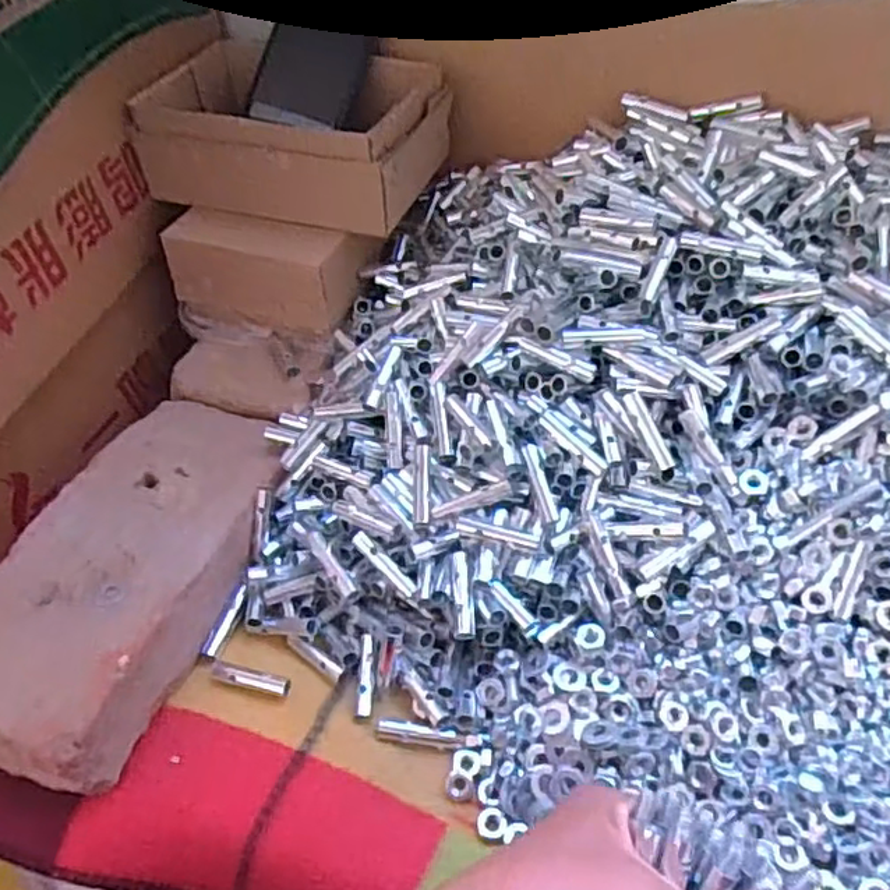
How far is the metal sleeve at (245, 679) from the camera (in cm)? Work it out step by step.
Endpoints: (210, 670), (289, 690)
Physical size ≈ 4.3 cm
Size in pixels = sqrt((289 - 210)^2 + (690 - 670)^2) = 81 px
Focal length ≈ 780 px
Distance = focal length * physical size / size in pixels = 780 * 4.3 / 81 = 41.4 cm
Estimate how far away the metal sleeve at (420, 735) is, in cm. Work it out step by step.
Endpoints: (374, 727), (466, 743)
Physical size ≈ 4.6 cm
Size in pixels = sqrt((466 - 374)^2 + (743 - 727)^2) = 93 px
Distance = focal length * physical size / size in pixels = 780 * 4.6 / 93 = 38.6 cm
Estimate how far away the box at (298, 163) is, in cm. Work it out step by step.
Endpoints: (128, 114), (449, 151)
Physical size ≈ 22.6 cm
Size in pixels = sqrt((449 - 128)^2 + (151 - 114)^2) = 323 px
Distance = focal length * physical size / size in pixels = 780 * 22.6 / 323 = 54.6 cm
